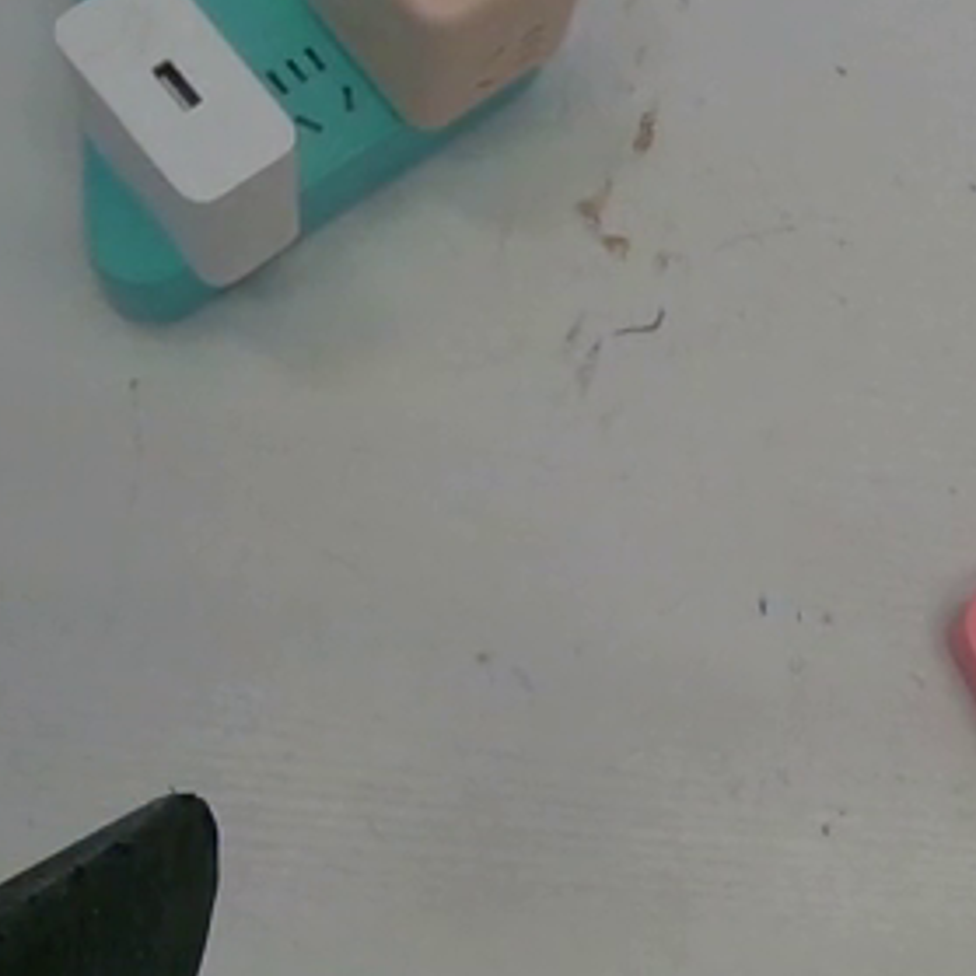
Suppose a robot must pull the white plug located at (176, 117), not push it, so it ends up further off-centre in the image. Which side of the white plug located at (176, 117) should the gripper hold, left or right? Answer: left
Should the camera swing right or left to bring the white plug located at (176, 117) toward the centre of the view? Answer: left
